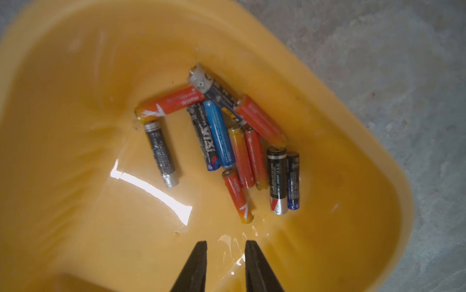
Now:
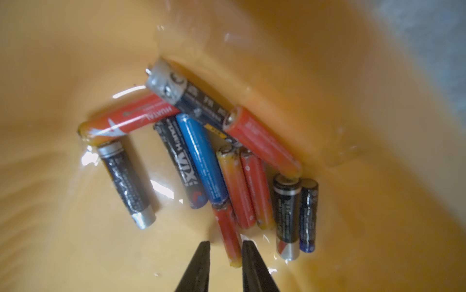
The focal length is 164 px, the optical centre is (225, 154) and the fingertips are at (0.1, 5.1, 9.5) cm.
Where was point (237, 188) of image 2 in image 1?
[242, 155]
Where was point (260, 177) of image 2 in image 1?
[258, 147]
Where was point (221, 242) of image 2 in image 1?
[229, 198]
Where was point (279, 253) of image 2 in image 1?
[272, 210]
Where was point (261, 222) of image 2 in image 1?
[259, 183]
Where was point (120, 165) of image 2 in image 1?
[158, 138]
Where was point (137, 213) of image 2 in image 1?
[166, 175]
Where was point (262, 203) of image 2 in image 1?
[259, 167]
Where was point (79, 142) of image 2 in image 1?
[132, 121]
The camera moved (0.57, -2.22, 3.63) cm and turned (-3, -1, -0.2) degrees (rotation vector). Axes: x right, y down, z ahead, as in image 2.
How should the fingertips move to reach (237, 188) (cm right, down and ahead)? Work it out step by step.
In image 1: (242, 155)
Lens distortion: small
Without the rotation = (242, 155) rotated by (3, 1, 0.2) degrees = (245, 146)
Shift in y = 146 - 188 = -42 px
Pixels from centre = 146 - 154 = -8 px
Depth = (focal length · move down - pixels from centre · move ahead) / shift = (164 · (-2.22) - (-8) · 3.63) / (-42) = (-364.08 - (-29.04)) / (-42) = -335.04 / (-42) = 8.0 cm
Right of the camera = (x - centre x) · depth / focal length = (237 - 225) · 8.0 / 164 = 0.6 cm
Down from the camera = (y - centre y) · depth / focal length = (188 - 154) · 8.0 / 164 = 1.7 cm
From the fingertips = (right, down, depth) - fingertips = (0.6, 1.7, 8.0) - (0.1, 5.1, 9.5) = (0.5, -3.4, -1.5) cm
Would the fingertips close on that exact spot? no
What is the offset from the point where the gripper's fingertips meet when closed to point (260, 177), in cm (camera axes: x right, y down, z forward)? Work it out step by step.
In image 1: (258, 147)
Lens distortion: small, but non-square pixels can throw off triangulation
Estimated depth ≈ 8.0 cm
Right of the camera = (x - centre x) · depth / focal length = (260 - 225) · 8.0 / 164 = 1.7 cm
Down from the camera = (y - centre y) · depth / focal length = (177 - 154) · 8.0 / 164 = 1.1 cm
From the fingertips = (right, down, depth) - fingertips = (1.7, 1.1, 8.0) - (0.1, 5.1, 9.5) = (1.6, -4.0, -1.5) cm
Would the fingertips close on that exact spot? no
